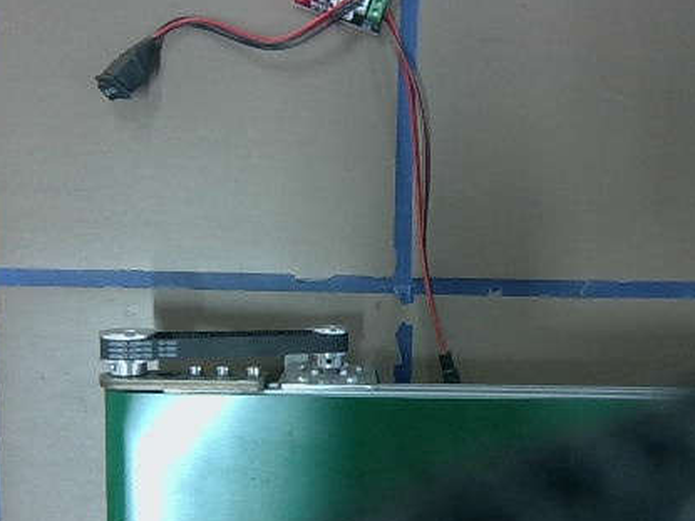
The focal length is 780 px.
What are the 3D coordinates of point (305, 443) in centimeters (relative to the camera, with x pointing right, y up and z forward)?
(-2.1, -9.0, 38.0)

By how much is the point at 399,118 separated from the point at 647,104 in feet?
0.46

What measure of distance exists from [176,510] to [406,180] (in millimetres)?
217

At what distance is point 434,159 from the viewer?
17.50 inches

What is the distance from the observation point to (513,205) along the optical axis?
0.45 m

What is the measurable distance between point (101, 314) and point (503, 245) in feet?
0.77

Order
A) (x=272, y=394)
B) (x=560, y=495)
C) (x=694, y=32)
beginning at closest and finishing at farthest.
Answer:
(x=560, y=495), (x=272, y=394), (x=694, y=32)

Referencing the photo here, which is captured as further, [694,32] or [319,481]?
[694,32]

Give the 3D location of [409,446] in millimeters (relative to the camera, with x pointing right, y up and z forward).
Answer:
(31, -92, 381)

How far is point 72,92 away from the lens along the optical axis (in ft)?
1.45

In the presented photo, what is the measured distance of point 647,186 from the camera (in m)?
0.45

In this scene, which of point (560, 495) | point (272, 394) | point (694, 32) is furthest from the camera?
point (694, 32)

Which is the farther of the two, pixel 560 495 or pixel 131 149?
pixel 131 149

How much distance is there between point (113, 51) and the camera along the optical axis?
1.448ft

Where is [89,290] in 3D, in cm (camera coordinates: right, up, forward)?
(-14.8, -1.7, 44.8)

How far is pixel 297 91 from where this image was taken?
44.3 cm

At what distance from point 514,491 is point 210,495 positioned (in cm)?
28.0

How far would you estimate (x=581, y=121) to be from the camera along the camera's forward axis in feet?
1.46

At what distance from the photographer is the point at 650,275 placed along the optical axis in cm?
44.8

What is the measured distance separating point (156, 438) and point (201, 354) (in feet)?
0.15

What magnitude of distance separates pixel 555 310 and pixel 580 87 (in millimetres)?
127

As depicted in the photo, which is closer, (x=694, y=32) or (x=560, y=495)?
(x=560, y=495)

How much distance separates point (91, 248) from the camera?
44.7 cm
